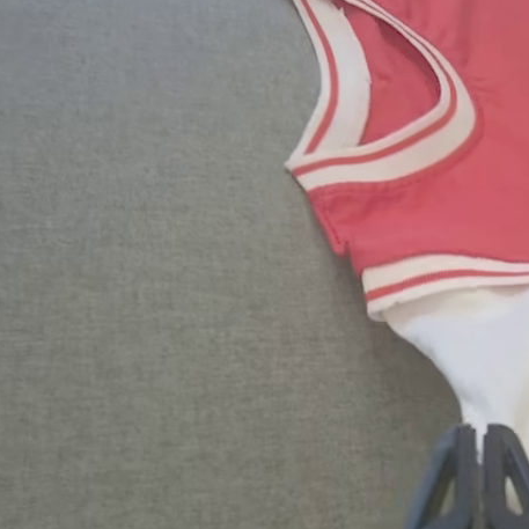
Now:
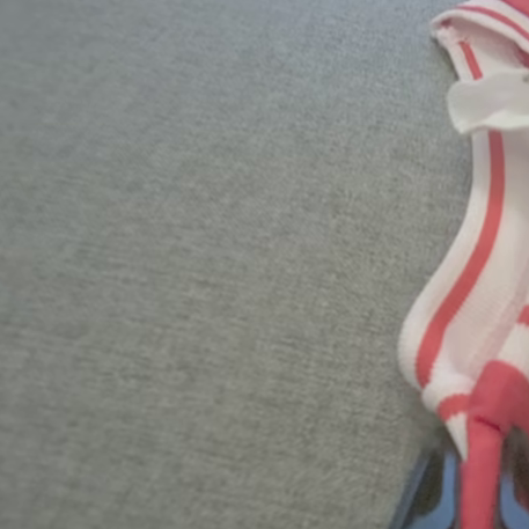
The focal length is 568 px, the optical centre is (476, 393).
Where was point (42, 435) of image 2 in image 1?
[196, 256]
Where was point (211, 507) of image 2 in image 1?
[288, 272]
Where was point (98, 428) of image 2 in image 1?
[221, 249]
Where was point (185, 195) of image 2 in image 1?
[194, 134]
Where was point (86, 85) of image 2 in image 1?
[87, 72]
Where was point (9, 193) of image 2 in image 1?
[94, 145]
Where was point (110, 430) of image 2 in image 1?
[227, 249]
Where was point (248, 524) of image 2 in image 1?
[307, 276]
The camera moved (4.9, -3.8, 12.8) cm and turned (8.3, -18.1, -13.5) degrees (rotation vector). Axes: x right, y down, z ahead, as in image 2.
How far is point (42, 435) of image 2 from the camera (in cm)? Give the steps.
Match in image 1: (196, 256)
Lens distortion: too large to triangulate
Estimated depth: about 9.0 cm
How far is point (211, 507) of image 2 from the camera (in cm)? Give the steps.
Match in image 1: (288, 272)
Lens distortion: small
Corrected for the turn = (288, 272) rotated by (-8.3, 18.1, 13.5) degrees = (496, 342)
Shift in x = 496 - 211 = 285 px
Pixels from centre = 496 - 476 = 20 px
Depth = (focal length * move right - pixels from centre * move ahead) / shift = (568 * 4.9 - 20 * 12.8) / 285 = (2783.2 - 256) / 285 = 2527.2 / 285 = 8.9 cm
